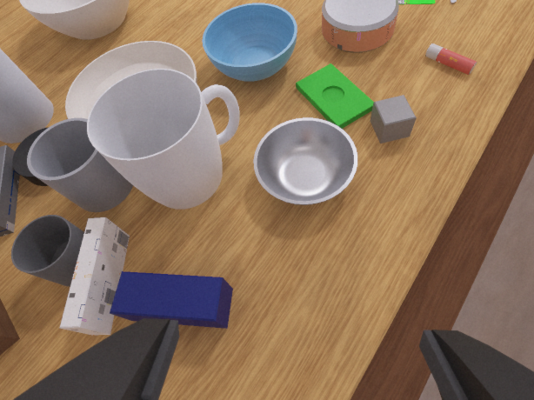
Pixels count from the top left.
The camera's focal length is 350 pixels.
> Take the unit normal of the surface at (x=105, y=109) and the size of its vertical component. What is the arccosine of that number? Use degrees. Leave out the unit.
90
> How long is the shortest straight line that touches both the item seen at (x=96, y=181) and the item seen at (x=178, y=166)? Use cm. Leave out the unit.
0.9
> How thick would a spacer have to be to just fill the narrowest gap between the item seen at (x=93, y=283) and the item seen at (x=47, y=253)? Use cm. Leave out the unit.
0.5
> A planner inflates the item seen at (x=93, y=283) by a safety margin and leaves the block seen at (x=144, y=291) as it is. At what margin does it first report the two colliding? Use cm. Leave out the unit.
1.7
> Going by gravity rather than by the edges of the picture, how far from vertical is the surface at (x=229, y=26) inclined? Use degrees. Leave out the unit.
20
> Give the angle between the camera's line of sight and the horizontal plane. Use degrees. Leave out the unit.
62
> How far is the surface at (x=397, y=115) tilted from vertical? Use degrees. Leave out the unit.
90
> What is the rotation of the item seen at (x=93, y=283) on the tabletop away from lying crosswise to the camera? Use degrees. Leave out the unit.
89
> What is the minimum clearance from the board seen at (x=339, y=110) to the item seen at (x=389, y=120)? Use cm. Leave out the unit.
1.0
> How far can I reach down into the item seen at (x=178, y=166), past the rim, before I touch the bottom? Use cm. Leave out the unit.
9.5
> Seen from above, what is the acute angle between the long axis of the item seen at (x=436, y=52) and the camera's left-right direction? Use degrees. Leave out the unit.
43
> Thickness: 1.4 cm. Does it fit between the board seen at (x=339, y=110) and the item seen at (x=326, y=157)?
Yes.
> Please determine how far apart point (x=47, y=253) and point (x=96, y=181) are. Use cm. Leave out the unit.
7.9
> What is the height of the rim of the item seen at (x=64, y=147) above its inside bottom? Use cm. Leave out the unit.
6.1
